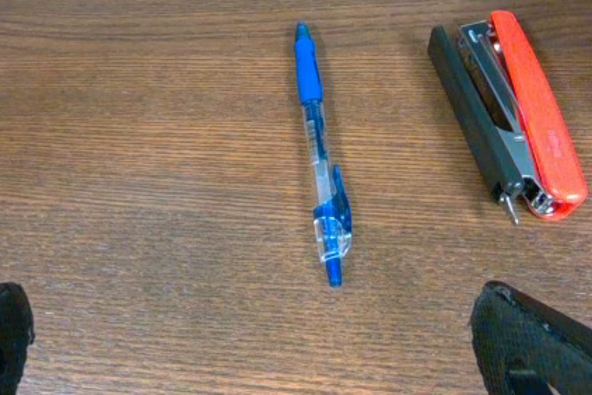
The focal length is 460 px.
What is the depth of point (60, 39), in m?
0.288
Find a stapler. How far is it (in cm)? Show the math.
Location: (487, 66)
Endpoints: (469, 24), (555, 219)
Size in the image = sqrt((555 - 469)^2 + (219 - 24)^2) = 213 px
True size: about 10.1 cm
Distance = focal length * true size / size in the image = 460 * 10.1 / 213 = 21.8 cm
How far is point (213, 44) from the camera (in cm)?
26.7
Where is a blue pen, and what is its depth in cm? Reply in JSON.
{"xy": [332, 220], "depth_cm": 19.3}
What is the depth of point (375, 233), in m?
0.197
